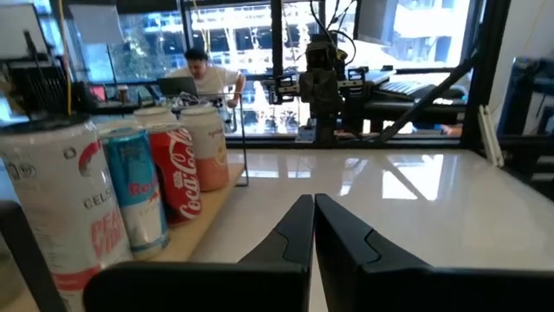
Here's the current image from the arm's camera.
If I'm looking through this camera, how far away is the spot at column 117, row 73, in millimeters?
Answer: About 2893 millimeters
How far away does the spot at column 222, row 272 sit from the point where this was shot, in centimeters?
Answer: About 3.5 centimeters
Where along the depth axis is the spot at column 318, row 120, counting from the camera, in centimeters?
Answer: About 74.1 centimeters
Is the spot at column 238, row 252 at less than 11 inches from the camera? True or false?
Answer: False
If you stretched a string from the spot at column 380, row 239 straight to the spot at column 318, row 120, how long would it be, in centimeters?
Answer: About 68.8 centimeters
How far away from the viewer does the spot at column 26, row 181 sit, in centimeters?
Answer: About 18.4 centimeters
